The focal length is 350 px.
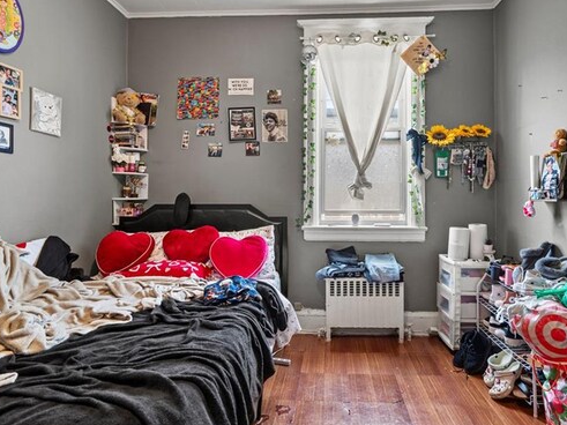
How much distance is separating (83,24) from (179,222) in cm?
170

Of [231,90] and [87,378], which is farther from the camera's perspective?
[231,90]

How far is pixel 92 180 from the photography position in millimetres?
2977

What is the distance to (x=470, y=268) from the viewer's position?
2577 millimetres

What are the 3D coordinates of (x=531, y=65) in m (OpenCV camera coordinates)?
(1.76, -1.04, 2.28)

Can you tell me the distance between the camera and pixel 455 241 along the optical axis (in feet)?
8.71

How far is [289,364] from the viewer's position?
2587 mm

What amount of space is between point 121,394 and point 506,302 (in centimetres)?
210

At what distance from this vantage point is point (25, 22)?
2277mm

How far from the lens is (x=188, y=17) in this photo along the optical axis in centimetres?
322

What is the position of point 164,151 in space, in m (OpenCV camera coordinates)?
(-1.08, -0.56, 3.30)

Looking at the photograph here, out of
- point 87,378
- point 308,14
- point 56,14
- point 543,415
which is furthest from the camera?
point 308,14

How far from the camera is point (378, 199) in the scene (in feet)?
10.2

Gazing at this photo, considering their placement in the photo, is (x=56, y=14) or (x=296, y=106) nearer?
(x=56, y=14)

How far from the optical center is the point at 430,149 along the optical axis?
117 inches

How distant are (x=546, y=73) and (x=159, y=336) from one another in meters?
2.73

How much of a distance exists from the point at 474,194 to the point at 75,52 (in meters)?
3.40

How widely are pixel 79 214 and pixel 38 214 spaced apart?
385mm

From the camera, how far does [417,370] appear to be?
7.95 feet

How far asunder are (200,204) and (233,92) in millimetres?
1061

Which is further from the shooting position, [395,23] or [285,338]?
[395,23]

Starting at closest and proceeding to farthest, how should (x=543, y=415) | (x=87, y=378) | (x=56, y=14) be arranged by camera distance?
1. (x=87, y=378)
2. (x=543, y=415)
3. (x=56, y=14)

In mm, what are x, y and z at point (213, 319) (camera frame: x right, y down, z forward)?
(-332, 513, 1746)
